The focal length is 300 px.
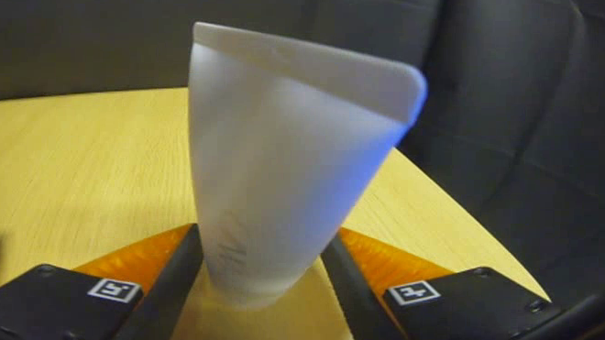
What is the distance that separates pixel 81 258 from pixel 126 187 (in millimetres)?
83

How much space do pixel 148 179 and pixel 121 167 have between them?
1.39 inches

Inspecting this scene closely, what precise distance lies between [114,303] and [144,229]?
0.122 m

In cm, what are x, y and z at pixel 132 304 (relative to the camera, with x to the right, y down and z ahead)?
(-4.9, 5.1, 7.1)

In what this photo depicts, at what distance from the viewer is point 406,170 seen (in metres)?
0.271

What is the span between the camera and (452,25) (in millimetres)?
445

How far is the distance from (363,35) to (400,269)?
0.442 metres

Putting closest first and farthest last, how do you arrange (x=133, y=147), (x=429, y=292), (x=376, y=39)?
(x=429, y=292) < (x=133, y=147) < (x=376, y=39)

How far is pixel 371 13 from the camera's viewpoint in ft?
1.333

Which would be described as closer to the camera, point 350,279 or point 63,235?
point 350,279

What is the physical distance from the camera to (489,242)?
199 millimetres

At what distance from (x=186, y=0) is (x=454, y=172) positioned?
1.985 feet

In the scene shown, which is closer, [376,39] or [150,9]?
[150,9]

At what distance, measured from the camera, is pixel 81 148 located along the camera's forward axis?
233 millimetres

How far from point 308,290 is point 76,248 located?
15.2 centimetres

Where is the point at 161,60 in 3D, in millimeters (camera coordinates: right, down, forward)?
(-192, -166, 340)

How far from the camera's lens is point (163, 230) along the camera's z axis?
181 mm

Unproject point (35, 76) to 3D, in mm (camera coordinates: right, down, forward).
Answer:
(-378, -132, 264)

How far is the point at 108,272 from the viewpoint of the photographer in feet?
0.292

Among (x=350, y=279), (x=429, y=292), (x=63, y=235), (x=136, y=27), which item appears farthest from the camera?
(x=136, y=27)

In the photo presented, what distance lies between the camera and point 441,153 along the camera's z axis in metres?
0.576

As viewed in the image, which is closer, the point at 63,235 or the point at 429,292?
the point at 429,292

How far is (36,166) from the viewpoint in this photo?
7.76 inches
